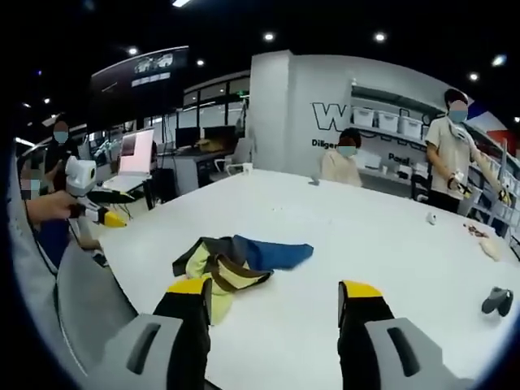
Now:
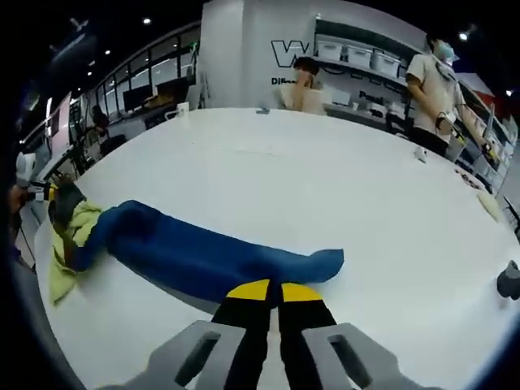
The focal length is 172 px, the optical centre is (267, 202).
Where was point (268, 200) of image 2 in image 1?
[318, 248]
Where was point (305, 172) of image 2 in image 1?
[337, 235]
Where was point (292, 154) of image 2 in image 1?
[329, 222]
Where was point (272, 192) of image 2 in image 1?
[319, 244]
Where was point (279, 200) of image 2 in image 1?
[323, 249]
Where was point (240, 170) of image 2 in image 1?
[299, 229]
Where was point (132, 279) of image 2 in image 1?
hidden
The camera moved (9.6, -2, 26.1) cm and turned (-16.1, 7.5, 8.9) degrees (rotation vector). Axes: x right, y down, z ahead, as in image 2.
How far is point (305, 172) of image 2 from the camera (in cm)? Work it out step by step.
Same point in image 1: (337, 235)
Lens distortion: small
Without the rotation = (337, 235) rotated by (16.1, -7.5, -8.9) degrees = (312, 177)
Disparity in x = 312 - 305 = 7 px, too small to triangulate
Estimated depth ~ 34.4 cm
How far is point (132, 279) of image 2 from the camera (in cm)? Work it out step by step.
Same point in image 1: hidden, so can't triangulate
Estimated depth ~ 15.1 cm
